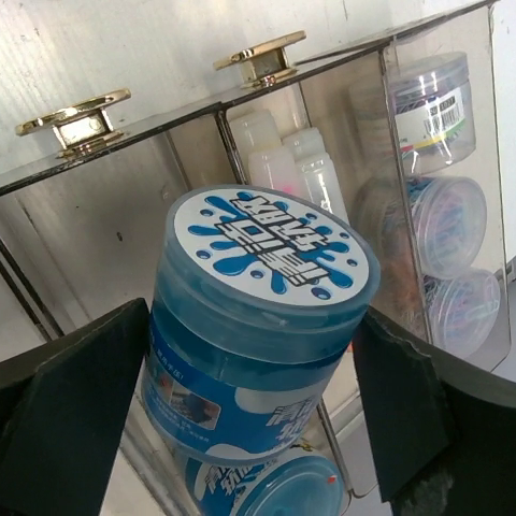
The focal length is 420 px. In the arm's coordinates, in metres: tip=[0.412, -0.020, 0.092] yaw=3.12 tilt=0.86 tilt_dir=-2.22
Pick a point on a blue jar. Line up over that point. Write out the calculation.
Blue jar: at (267, 282)
Spot straight below the gripper: (248, 311)
Gap right in the picture ≈ -0.018 m (measured parallel to the ground, though from here the point appears right of the landing spot)
Gap up in the picture ≈ 0.023 m
Picture right, in the arm's axes = (cos(yaw), sin(yaw)) = (cos(3.12), sin(3.12)) = (-1.000, 0.022)
Picture up, in the arm's axes = (-sin(yaw), cos(yaw)) = (-0.022, -1.000)
Move = gap right · picture right + gap up · picture up = -0.018 · (-1.000, 0.022) + 0.023 · (-0.022, -1.000) = (0.017, -0.023) m
Target = tip + move = (0.412, -0.020) + (0.017, -0.023) = (0.429, -0.043) m
Length of the move = √(0.017² + (-0.023)²) = 0.029 m
Lined up before moving (within 0.02 m)? 0.029 ≥ 0.02, so no
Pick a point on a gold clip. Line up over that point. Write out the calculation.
Gold clip: at (83, 128)
Spot straight below the gripper: (248, 311)
Gap right in the picture ≈ -0.043 m
Gap up in the picture ≈ 0.061 m
Picture right, in the arm's axes = (cos(yaw), sin(yaw)) = (cos(3.12), sin(3.12)) = (-1.000, 0.022)
Picture up, in the arm's axes = (-sin(yaw), cos(yaw)) = (-0.022, -1.000)
Move = gap right · picture right + gap up · picture up = -0.043 · (-1.000, 0.022) + 0.061 · (-0.022, -1.000) = (0.042, -0.062) m
Target = tip + move = (0.412, -0.020) + (0.042, -0.062) = (0.454, -0.082) m
Length of the move = √(0.042² + (-0.062)²) = 0.075 m
Lined up before moving (within 0.02 m)? 0.075 ≥ 0.02, so no
